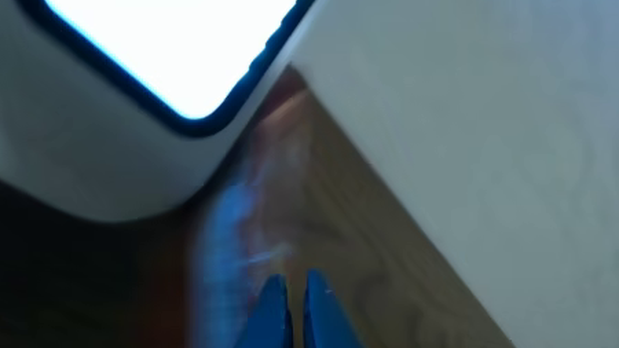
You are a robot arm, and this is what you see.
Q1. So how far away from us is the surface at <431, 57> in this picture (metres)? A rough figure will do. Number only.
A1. 0.22

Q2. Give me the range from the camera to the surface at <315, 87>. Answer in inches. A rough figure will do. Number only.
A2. 10

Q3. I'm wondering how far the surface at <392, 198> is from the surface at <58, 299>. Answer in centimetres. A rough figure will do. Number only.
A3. 27

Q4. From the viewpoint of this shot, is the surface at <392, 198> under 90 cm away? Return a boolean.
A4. true

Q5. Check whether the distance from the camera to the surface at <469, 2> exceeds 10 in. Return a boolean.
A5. false

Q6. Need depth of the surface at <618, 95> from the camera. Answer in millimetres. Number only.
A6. 204

